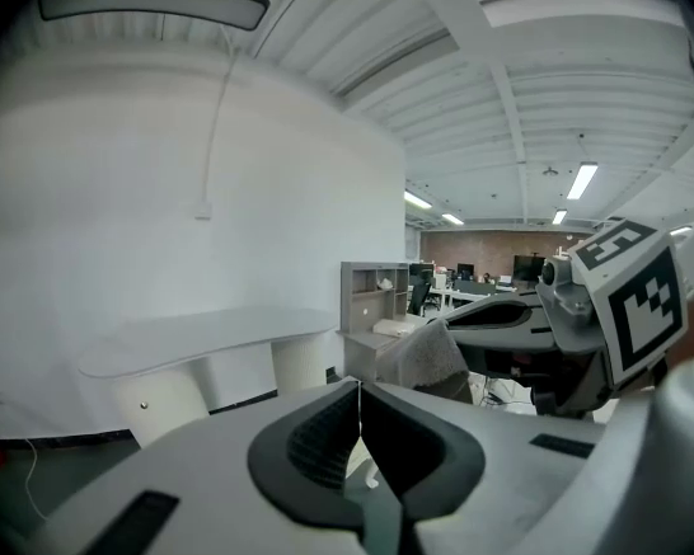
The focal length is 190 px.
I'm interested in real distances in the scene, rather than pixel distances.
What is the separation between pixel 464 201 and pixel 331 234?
3.983 m

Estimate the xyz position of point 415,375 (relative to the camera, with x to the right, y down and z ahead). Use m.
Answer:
(0.050, 0.073, 0.128)

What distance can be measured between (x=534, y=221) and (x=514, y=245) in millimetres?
914

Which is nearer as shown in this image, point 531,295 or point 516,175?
point 531,295

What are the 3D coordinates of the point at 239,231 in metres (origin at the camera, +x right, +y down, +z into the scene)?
(-0.649, -0.282, 1.085)

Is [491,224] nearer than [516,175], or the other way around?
[516,175]

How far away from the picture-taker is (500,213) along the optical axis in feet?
13.920

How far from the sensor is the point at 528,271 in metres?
4.134

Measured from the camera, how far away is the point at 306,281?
4.689 ft

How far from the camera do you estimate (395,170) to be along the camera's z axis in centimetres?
203.8

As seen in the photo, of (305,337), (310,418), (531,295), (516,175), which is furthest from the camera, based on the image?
(516,175)

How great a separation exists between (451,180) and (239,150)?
132.98 inches

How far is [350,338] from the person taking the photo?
1.549 meters

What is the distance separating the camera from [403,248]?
7.366ft

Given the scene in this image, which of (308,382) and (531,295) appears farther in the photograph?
(308,382)

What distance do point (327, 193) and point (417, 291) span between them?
194.5 centimetres

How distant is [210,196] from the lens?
0.948 meters

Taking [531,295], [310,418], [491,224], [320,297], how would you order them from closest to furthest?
[310,418] < [531,295] < [320,297] < [491,224]

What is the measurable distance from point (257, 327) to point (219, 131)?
1172mm

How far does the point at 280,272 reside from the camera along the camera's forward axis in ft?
4.209

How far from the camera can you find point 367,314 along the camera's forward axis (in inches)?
75.19

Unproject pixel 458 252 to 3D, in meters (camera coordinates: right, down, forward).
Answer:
(3.489, -0.843, 5.512)

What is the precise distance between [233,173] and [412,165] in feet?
8.804
